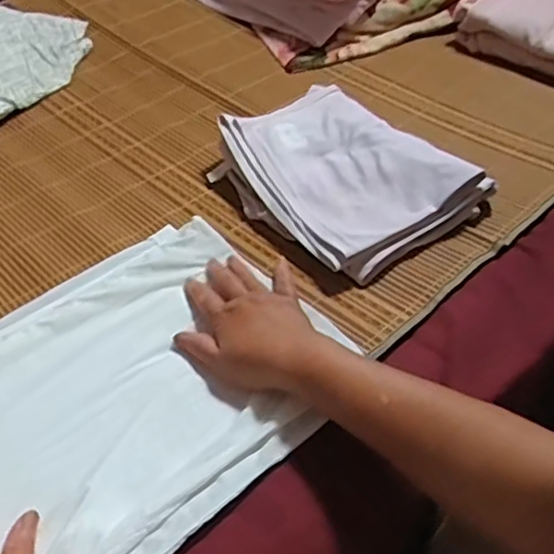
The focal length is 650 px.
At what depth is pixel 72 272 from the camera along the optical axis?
668mm

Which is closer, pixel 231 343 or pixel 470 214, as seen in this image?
pixel 231 343

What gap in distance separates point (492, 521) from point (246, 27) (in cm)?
83.9

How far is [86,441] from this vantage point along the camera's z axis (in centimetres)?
51.6

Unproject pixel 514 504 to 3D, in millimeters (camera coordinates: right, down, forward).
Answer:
(147, 142, 401)

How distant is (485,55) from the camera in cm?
94.6

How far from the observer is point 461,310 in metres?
0.606

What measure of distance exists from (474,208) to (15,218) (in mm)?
494

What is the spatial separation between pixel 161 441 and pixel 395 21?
29.69 inches

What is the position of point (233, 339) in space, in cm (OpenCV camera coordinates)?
(-3.7, 5.3, 55.1)

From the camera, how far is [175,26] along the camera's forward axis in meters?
1.008

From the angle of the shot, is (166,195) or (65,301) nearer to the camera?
(65,301)

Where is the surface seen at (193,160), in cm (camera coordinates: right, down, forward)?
(-10.1, -14.1, 79.1)

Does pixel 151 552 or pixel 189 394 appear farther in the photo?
pixel 189 394

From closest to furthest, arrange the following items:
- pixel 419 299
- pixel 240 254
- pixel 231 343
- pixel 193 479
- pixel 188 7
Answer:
pixel 193 479, pixel 231 343, pixel 419 299, pixel 240 254, pixel 188 7

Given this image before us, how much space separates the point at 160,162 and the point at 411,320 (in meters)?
0.374

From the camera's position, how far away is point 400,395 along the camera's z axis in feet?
1.533

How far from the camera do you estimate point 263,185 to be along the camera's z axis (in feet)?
2.308

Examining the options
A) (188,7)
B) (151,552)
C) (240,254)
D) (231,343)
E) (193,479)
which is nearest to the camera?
(151,552)

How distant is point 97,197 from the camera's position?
747 millimetres

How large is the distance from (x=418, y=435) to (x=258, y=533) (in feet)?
0.447

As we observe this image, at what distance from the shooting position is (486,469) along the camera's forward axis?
0.416 m

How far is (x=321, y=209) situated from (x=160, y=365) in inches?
8.98
